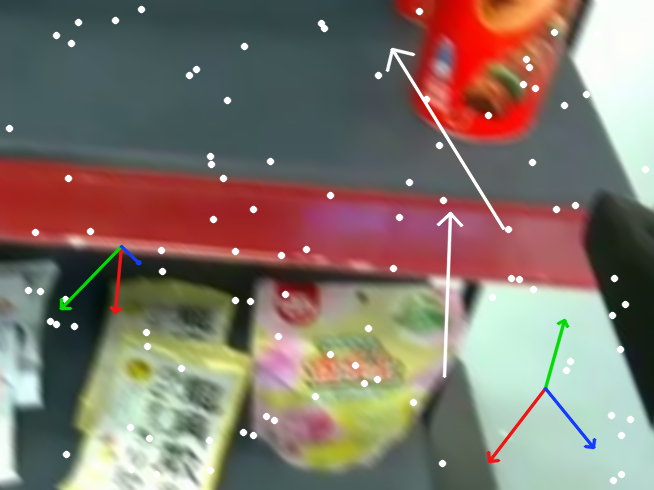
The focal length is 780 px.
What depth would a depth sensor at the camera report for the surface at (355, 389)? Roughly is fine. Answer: 70 centimetres
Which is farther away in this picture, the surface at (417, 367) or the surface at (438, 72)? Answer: The surface at (417, 367)
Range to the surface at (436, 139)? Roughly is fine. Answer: 42 centimetres
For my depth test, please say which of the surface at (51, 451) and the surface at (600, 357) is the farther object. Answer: The surface at (600, 357)
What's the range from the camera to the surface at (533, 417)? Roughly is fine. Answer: 154 centimetres
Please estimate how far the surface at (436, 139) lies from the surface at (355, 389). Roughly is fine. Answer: 33 centimetres
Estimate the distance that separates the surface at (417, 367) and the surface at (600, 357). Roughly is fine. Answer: 109 centimetres
